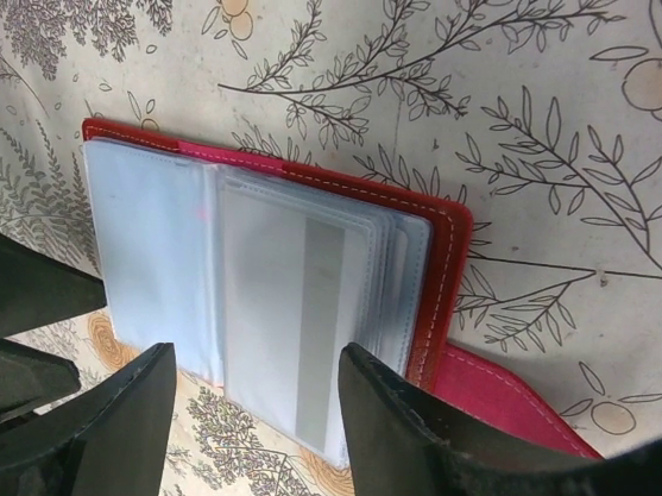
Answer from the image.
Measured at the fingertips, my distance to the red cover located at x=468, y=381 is 6.1 centimeters.
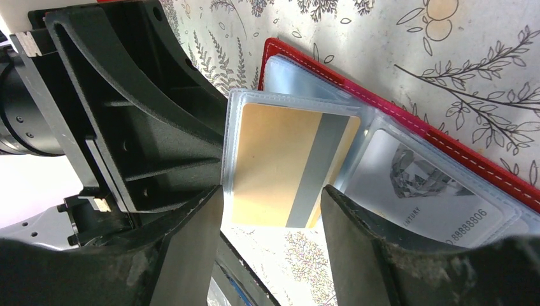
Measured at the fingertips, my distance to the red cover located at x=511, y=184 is 10.0 centimeters.
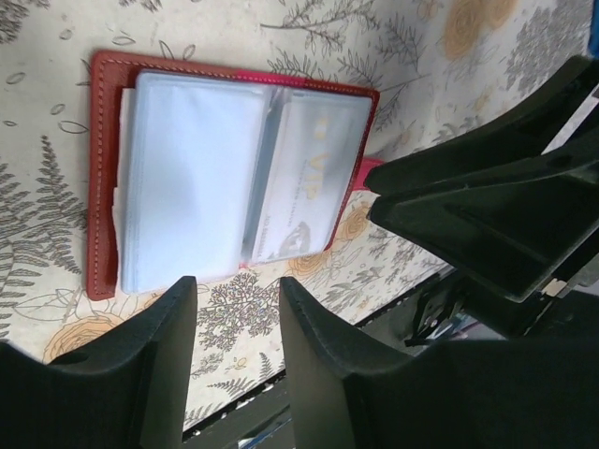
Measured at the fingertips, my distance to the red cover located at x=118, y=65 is 8.8 centimeters.
